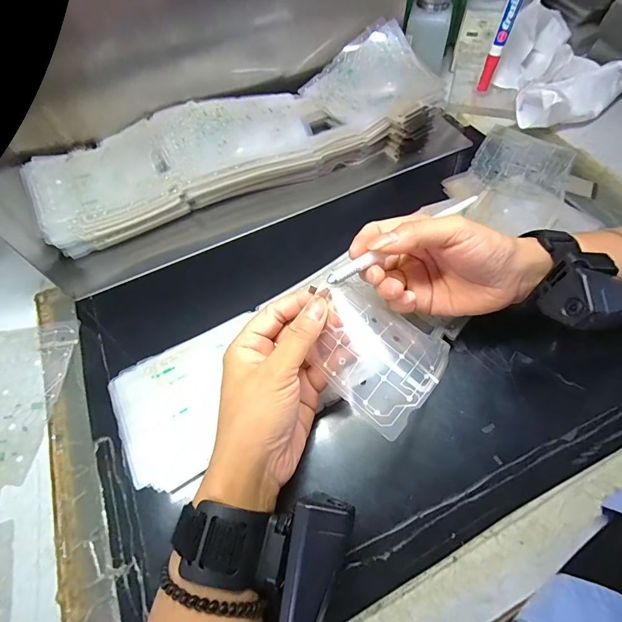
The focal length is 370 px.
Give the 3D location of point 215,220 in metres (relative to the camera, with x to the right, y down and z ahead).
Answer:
(-0.107, -0.102, 0.412)

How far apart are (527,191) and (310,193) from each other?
9.25 inches

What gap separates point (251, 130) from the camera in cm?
40.9

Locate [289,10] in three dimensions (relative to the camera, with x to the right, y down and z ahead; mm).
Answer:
(-26, -369, 449)

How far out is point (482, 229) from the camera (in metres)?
0.239

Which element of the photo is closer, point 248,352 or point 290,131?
point 248,352

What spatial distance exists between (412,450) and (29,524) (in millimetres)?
272

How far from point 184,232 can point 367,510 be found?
32.7 cm

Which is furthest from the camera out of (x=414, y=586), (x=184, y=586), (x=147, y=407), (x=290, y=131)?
(x=290, y=131)

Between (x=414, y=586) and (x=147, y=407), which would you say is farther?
(x=147, y=407)

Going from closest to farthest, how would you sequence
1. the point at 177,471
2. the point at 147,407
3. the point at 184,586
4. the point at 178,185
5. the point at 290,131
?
the point at 184,586 < the point at 177,471 < the point at 147,407 < the point at 178,185 < the point at 290,131

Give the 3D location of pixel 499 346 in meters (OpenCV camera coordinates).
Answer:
(0.156, 0.030, 0.303)

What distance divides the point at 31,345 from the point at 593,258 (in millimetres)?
444

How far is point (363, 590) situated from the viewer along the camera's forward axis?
0.740 feet

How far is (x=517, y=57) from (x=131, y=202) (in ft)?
1.728

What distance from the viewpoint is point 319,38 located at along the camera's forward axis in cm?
47.2

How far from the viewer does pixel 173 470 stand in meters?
0.258

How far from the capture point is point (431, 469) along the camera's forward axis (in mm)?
256

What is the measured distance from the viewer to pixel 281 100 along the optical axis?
1.428ft

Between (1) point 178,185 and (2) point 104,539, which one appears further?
(1) point 178,185

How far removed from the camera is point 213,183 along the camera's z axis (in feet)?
1.240

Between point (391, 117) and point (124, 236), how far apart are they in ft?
1.037

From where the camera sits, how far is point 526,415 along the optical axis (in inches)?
10.77
